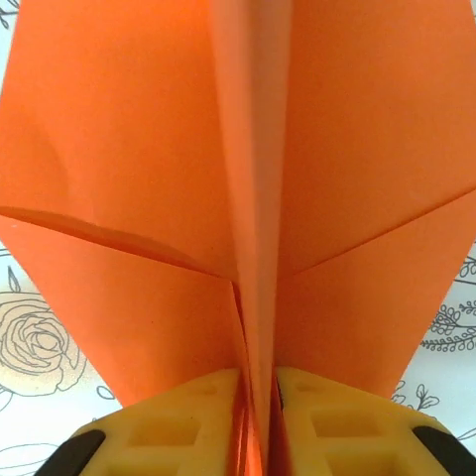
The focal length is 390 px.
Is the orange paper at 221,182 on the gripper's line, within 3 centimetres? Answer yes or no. No
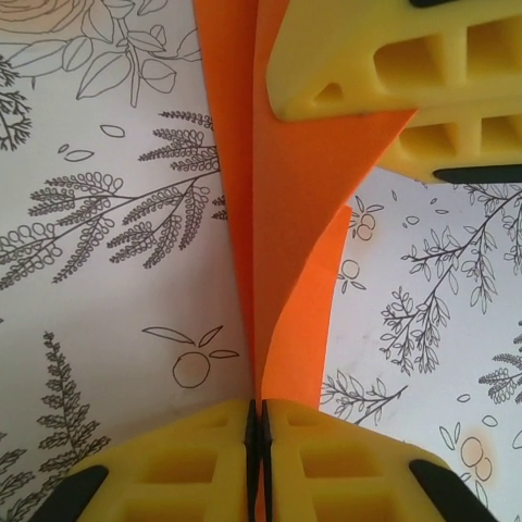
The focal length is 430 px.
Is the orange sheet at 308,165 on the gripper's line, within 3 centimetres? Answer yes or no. No
